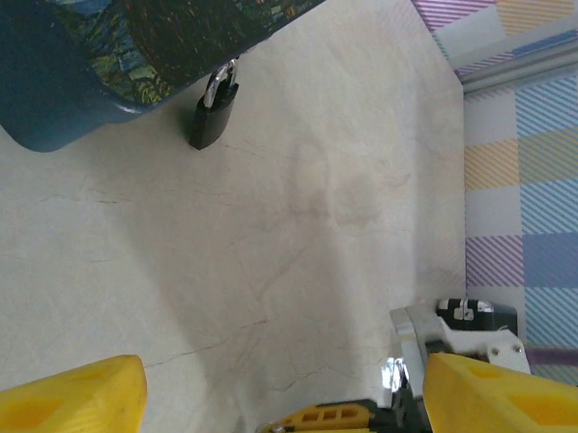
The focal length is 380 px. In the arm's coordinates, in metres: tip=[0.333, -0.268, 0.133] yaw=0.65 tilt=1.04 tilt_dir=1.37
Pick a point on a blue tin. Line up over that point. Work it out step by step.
Blue tin: pixel (54, 87)
Spot straight below the gripper: (76, 341)
Error right in the picture ≈ -0.036 m
Error up in the picture ≈ 0.080 m
Picture right, in the arm's axes = (cos(yaw), sin(yaw)) = (cos(0.65), sin(0.65)) = (0.796, 0.605)
Picture up, in the arm's axes = (-sin(yaw), cos(yaw)) = (-0.605, 0.796)
Move = error right × picture right + error up × picture up = -0.036 × (0.796, 0.605) + 0.080 × (-0.605, 0.796) = (-0.077, 0.042) m
New position = tip + move = (0.333, -0.268) + (-0.077, 0.042) = (0.256, -0.226) m
Distance to move = √((-0.077)² + 0.042²) = 0.088 m
Lined up already (within 0.02 m)? 0.088 ≥ 0.02, so no
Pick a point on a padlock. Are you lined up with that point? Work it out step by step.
Padlock: pixel (214, 108)
Spot straight below the gripper: (76, 341)
Error right in the picture ≈ 0.044 m
Error up in the picture ≈ 0.111 m
Picture right, in the arm's axes = (cos(yaw), sin(yaw)) = (cos(0.65), sin(0.65)) = (0.796, 0.605)
Picture up, in the arm's axes = (-sin(yaw), cos(yaw)) = (-0.605, 0.796)
Move = error right × picture right + error up × picture up = 0.044 × (0.796, 0.605) + 0.111 × (-0.605, 0.796) = (-0.032, 0.115) m
New position = tip + move = (0.333, -0.268) + (-0.032, 0.115) = (0.301, -0.153) m
Distance to move = √((-0.032)² + 0.115²) = 0.119 m
Lined up (within 0.02 m)? 0.119 ≥ 0.02, so no
